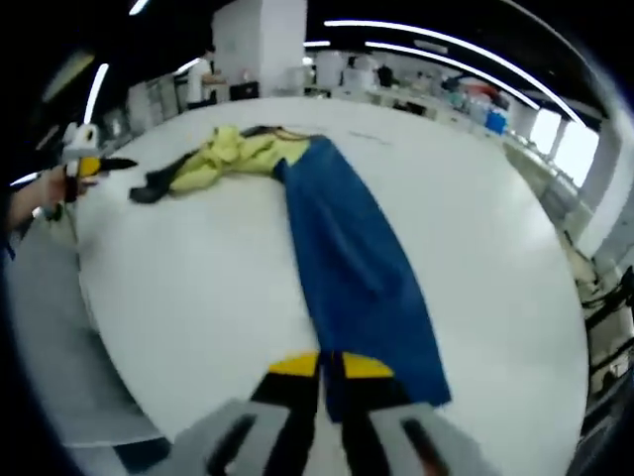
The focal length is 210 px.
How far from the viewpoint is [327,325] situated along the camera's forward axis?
0.469 feet

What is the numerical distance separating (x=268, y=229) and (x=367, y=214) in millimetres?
107

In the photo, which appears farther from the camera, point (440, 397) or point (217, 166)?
point (217, 166)

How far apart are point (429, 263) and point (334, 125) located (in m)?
0.469

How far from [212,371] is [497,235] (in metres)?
0.361

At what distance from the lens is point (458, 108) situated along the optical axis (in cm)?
365.9

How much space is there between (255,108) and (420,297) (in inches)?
39.02

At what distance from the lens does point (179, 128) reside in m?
0.666

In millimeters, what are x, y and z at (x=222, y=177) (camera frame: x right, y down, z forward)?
(-166, -126, 287)

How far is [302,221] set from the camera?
21.0 cm

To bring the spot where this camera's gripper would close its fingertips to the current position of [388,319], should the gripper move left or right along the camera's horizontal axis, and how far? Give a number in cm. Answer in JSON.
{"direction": "right", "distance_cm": 3.6}

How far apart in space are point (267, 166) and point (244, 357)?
0.817ft

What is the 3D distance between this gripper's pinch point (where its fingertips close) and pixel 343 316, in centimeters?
2.4

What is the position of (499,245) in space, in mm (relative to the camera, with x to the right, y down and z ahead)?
(235, -14, 208)

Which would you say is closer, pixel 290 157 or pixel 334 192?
pixel 334 192

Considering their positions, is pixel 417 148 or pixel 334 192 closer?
pixel 334 192

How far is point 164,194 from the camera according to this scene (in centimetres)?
26.3

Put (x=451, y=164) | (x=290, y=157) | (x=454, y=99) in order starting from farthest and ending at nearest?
1. (x=454, y=99)
2. (x=451, y=164)
3. (x=290, y=157)

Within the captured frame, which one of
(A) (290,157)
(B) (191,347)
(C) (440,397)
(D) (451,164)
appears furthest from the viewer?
(D) (451,164)

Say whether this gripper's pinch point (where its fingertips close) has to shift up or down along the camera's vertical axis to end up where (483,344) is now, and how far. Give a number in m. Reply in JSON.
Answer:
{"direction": "down", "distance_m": 0.021}

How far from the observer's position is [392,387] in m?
0.073

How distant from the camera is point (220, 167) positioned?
0.886ft

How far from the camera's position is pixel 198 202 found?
0.243 meters

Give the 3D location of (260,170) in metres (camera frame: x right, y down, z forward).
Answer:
(-0.097, -0.126, 0.277)

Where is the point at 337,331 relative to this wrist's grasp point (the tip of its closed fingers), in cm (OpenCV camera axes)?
(-0.3, -0.1, 1.4)

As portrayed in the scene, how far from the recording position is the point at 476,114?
1.593m

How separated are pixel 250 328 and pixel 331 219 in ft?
0.425
